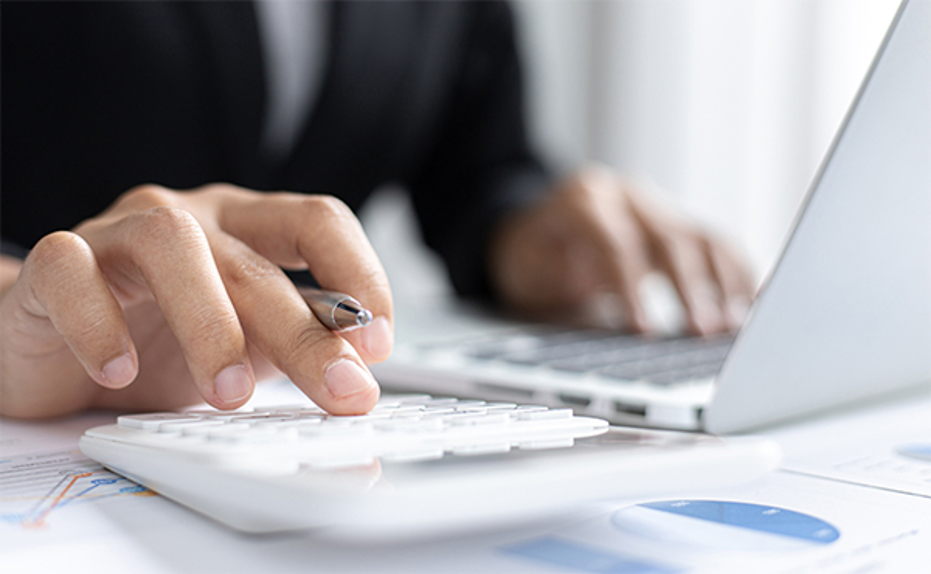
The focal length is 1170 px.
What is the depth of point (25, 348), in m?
0.377
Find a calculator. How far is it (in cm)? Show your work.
Position in the image: (408, 464)
Opposite edges: (86, 452), (775, 464)
Size in the image = sqrt((775 - 86)**2 + (464 - 452)**2) = 689 px
Physical size ~ 15.8 cm
Depth = focal length * physical size / size in the image = 1170 * 15.8 / 689 = 26.8 cm
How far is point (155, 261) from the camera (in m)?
0.344
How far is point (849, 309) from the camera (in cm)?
37.1
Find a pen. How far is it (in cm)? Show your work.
Position in the image: (335, 309)
Opposite edges: (298, 292), (368, 323)
Size in the image = sqrt((368 - 298)**2 + (323 - 292)**2) = 77 px
Physical size ~ 2.2 cm
Depth = focal length * physical size / size in the image = 1170 * 2.2 / 77 = 33.4 cm
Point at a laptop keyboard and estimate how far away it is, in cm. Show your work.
Position in the image: (609, 356)
Opposite edges: (469, 346), (723, 359)
Size in the image = sqrt((723 - 469)**2 + (359 - 346)**2) = 254 px
Physical size ~ 10.5 cm
Depth = focal length * physical size / size in the image = 1170 * 10.5 / 254 = 48.4 cm
